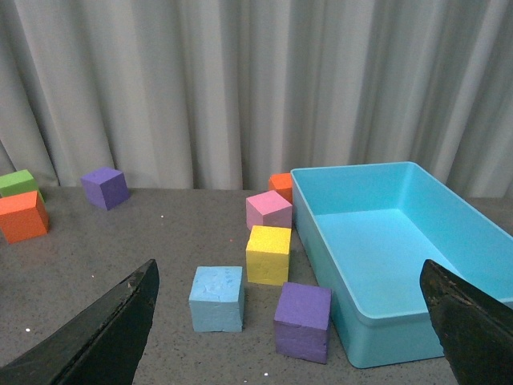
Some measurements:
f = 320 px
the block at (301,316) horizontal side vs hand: Right.
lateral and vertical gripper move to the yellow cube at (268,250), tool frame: 0.6 centimetres to the right, 21.2 centimetres down.
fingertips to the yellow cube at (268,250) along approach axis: 26.5 centimetres.
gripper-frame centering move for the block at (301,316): 4.0 centimetres to the right, 21.7 centimetres down.
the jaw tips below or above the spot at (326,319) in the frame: Above.
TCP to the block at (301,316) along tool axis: 15.9 centimetres.
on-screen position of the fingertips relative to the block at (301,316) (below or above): Above.
